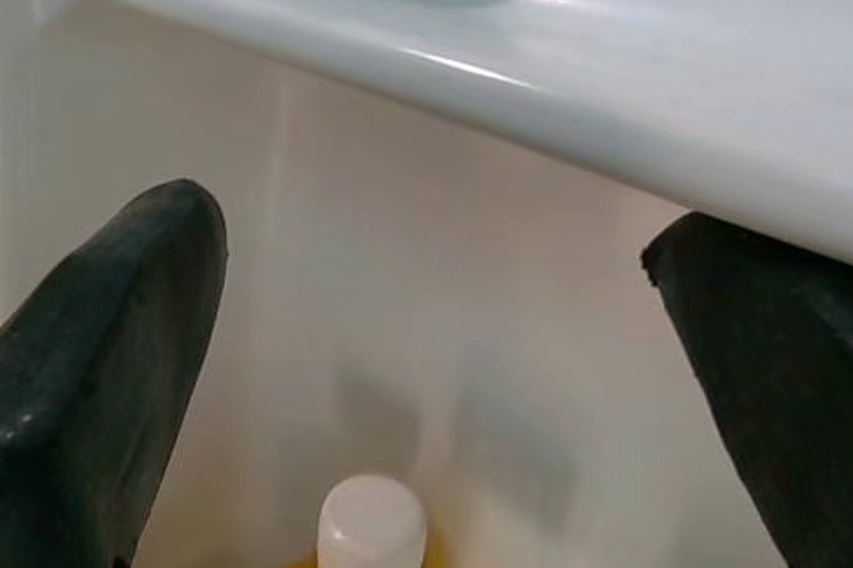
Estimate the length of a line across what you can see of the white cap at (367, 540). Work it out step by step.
Real size ~ 2.9 cm
Edge pixels: (317, 537), (424, 545)
Apparent size = sqrt((424 - 317)**2 + (545 - 537)**2) = 107 px
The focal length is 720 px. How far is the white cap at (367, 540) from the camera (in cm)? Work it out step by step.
Distance = focal length * real size / apparent size = 720 * 2.9 / 107 = 19.5 cm
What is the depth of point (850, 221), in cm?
6.9
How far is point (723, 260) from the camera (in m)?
0.080
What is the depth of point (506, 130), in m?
0.084
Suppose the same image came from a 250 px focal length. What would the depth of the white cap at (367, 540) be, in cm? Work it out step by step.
Distance = focal length * real size / apparent size = 250 * 2.9 / 107 = 6.8 cm
